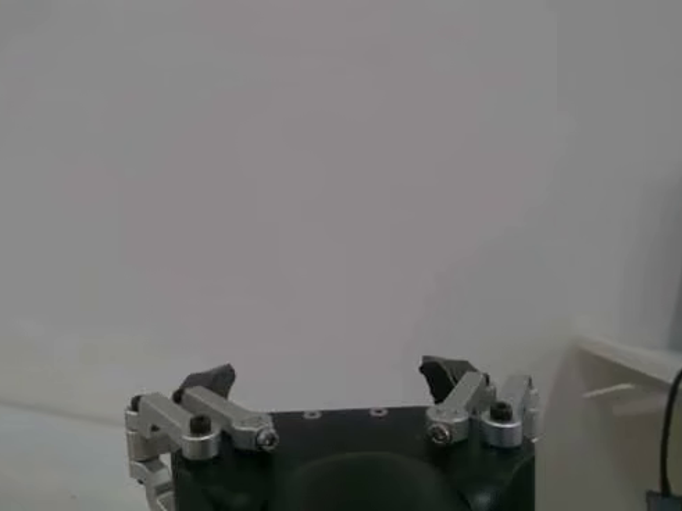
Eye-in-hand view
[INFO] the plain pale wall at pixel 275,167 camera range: 56.4 centimeters
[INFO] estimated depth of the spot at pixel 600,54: 59.1 centimeters
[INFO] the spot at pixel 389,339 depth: 59.1 centimeters
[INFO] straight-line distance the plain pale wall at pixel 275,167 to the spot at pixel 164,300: 21.6 centimeters
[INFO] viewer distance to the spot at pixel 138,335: 56.0 centimeters
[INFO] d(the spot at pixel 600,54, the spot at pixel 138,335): 67.1 centimeters
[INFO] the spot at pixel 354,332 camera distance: 58.6 centimeters
